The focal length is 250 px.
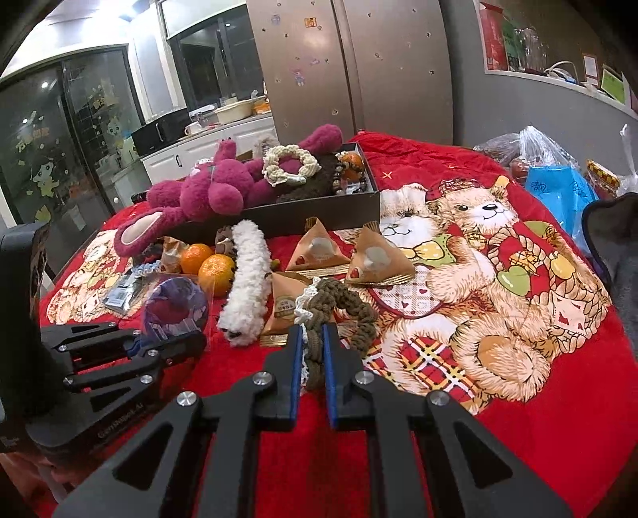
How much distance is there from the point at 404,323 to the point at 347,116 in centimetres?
113.4

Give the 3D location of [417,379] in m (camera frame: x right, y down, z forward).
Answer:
(0.065, 0.070, 0.129)

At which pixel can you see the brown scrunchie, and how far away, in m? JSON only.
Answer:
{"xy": [340, 303], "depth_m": 0.151}

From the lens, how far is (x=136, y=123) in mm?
1592

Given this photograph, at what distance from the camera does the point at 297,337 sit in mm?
107

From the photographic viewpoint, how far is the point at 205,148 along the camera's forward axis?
5.130ft

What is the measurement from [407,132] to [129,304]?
1.244 meters

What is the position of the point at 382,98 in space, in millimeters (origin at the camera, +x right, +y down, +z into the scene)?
(325, -779, 910)

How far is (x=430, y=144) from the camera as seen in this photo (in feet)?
1.361

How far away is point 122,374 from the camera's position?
0.310ft

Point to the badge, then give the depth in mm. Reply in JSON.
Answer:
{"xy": [175, 305], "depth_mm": 148}

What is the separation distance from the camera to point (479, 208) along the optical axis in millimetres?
230

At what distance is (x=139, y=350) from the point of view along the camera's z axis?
0.126m

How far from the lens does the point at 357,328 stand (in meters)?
0.164

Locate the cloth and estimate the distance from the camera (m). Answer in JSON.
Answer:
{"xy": [458, 167], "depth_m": 0.331}

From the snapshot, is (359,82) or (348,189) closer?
(348,189)

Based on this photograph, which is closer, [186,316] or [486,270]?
[186,316]

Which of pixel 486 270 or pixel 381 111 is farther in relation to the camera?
pixel 381 111

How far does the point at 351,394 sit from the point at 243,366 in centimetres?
10.9

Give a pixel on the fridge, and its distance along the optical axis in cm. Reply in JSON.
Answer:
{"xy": [359, 67], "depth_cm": 82.3}

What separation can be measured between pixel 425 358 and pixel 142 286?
0.307 metres
